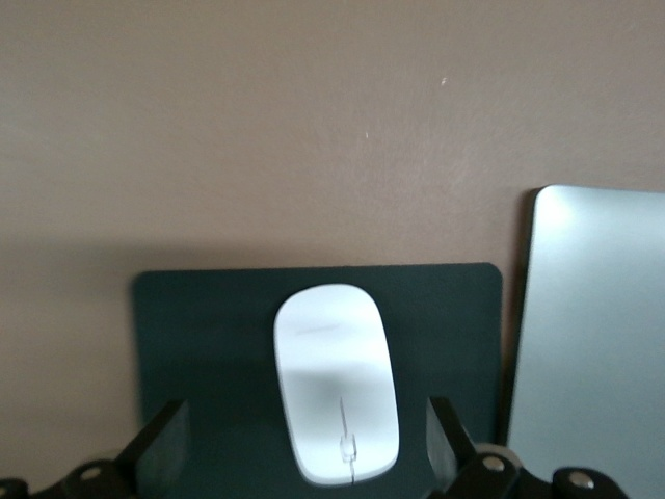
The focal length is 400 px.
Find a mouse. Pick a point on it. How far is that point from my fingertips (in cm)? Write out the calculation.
Where the fingertips would meet: pixel (310, 406), depth ≈ 16.4 cm
Mouse: pixel (330, 345), depth ≈ 21.4 cm
Forward = object depth - fingertip depth = 21.4 - 16.4 = 5.0 cm
Right of the fingertips ≈ 0.8 cm
Down from the fingertips ≈ -1.4 cm
Total distance = √(forward² + right² + down²) = √(5.0² + 0.8² + (-1.4)²) = 5.3 cm
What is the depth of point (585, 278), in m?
0.228
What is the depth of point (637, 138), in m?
0.225
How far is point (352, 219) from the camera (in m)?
0.221
